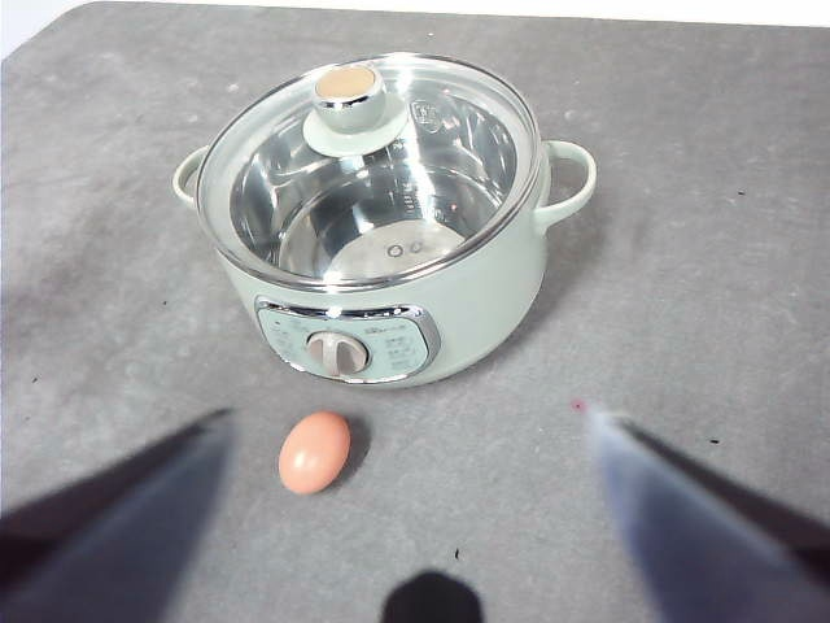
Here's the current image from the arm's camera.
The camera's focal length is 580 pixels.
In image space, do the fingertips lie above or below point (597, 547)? Above
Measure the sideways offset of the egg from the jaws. Left by 0.073 m
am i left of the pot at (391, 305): No
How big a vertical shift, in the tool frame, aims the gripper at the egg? Down by 0.155 m
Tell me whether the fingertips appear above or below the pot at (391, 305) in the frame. Below
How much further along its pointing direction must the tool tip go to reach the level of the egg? 0.211 m
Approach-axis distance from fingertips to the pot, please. 0.207 m
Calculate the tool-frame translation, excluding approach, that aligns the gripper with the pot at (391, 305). Left by 0.020 m; down by 0.050 m
